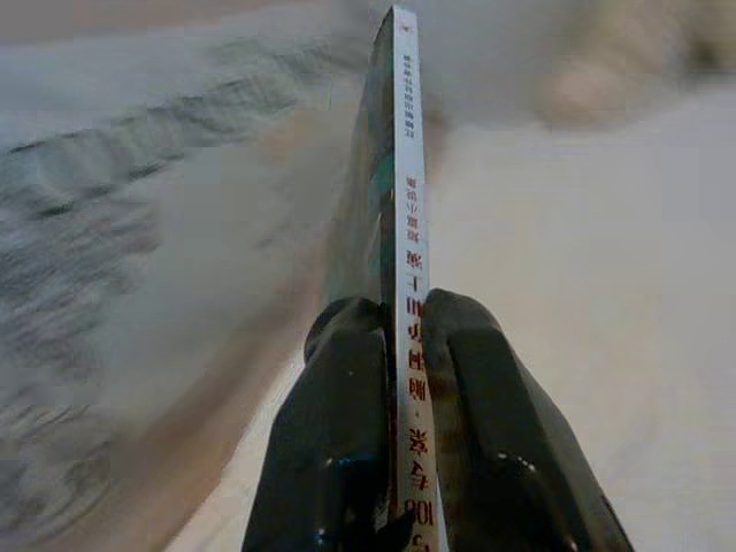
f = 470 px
[request] Work out how far the surface at (146, 73) is from the camera's viewpoint. Use mm. Digits only.
[reply] 503
[request] The surface at (127, 536) and the book @ (398, 171): distance? Use mm. Digits only.
[reply] 391
[request] How far is the book @ (398, 171) from where the picture was taken? Use mm. Digits only.
[reply] 108
[request] In terms of distance from the camera, by what margin does the surface at (100, 395) exceed the surface at (664, 513)? Use mm. Digits only.
[reply] 126
[request] Looking at this photo, what's the depth of the surface at (90, 476)? Use mm. Digits only.
[reply] 359
[request] Give me the range from the camera to the surface at (127, 536). Use mm. Digits only.
[reply] 359
[request] Checking: how far is the surface at (35, 277) from my camera right now? Use mm. Digits only.
[reply] 362
